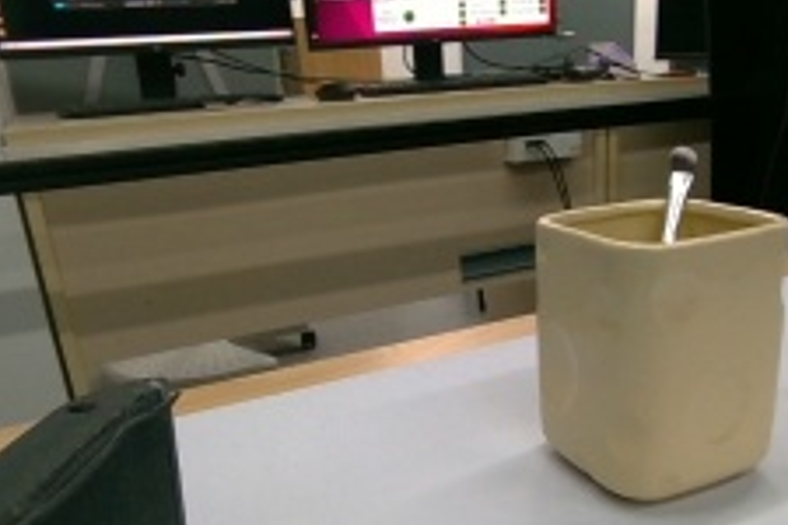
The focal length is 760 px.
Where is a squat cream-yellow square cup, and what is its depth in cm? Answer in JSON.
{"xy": [660, 313], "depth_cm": 27.5}
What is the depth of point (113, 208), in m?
1.322
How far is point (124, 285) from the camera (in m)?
1.376
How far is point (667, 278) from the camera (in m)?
0.271
